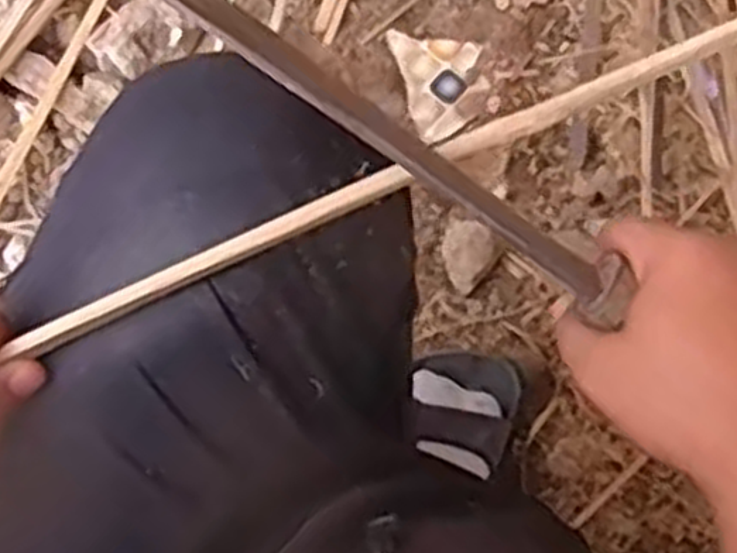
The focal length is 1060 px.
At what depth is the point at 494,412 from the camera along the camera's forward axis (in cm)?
80.3

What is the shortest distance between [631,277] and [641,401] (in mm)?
49

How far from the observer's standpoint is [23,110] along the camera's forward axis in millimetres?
896

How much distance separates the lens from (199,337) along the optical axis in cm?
45.1

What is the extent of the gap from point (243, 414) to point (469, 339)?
16.54 inches

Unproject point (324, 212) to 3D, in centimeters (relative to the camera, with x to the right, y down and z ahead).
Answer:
(-1.9, -2.7, 44.1)

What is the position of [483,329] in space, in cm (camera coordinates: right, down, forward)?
(9.1, 4.1, 84.9)

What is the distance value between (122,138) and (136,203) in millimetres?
46

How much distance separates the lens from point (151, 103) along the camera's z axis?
49.3 cm

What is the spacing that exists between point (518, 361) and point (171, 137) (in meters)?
0.43

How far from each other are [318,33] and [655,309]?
0.59 m

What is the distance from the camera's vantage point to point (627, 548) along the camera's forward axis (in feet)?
2.58

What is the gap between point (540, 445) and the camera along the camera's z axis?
0.82m

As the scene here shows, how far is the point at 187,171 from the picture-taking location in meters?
0.47

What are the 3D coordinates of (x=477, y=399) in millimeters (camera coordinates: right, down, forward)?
(81, 91, 807)

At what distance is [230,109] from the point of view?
0.48m

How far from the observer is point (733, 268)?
40.1cm

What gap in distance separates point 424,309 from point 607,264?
0.43m
